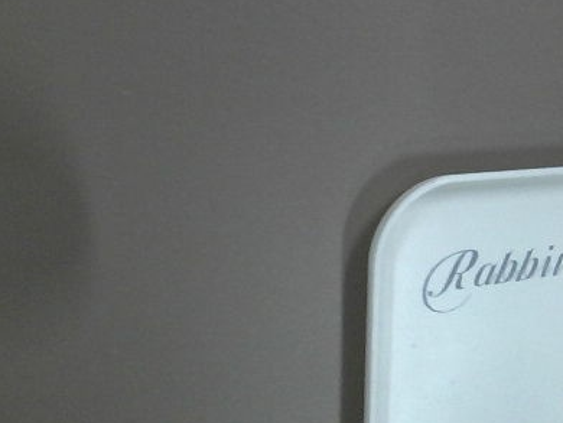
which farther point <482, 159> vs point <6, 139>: point <482, 159>
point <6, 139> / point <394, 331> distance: 16.6 centimetres
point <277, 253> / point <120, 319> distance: 6.3 centimetres
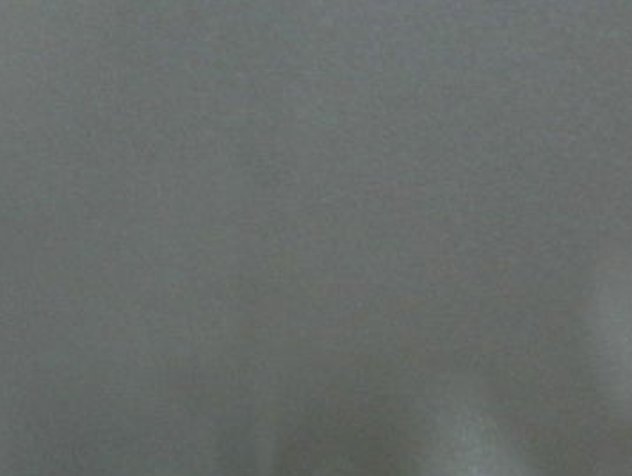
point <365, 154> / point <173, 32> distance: 3.9 centimetres
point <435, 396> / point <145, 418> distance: 5.7 centimetres
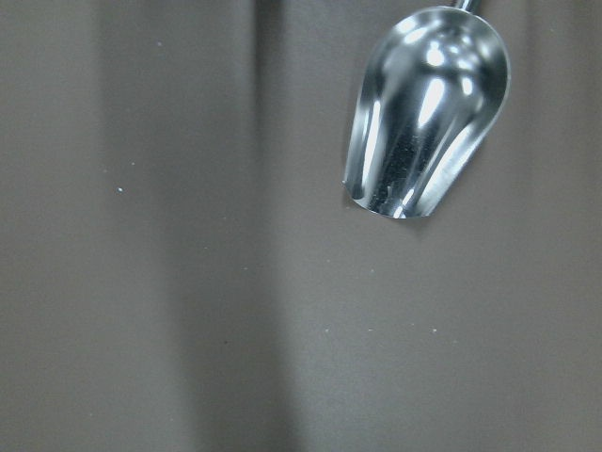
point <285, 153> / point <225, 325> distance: 14.7 centimetres
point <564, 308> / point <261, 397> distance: 25.2 centimetres
